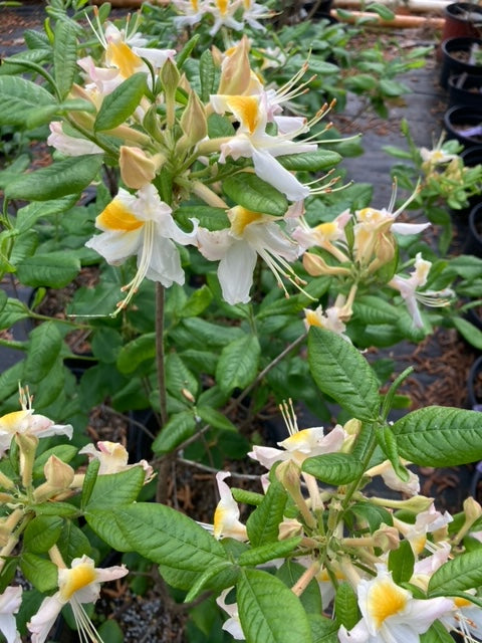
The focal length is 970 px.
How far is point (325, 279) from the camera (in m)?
0.64
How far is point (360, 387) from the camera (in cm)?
43.7
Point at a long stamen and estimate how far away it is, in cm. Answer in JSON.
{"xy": [141, 266], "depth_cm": 46.0}
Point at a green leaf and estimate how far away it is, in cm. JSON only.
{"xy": [161, 536], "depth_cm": 39.1}
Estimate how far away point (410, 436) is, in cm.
40.7
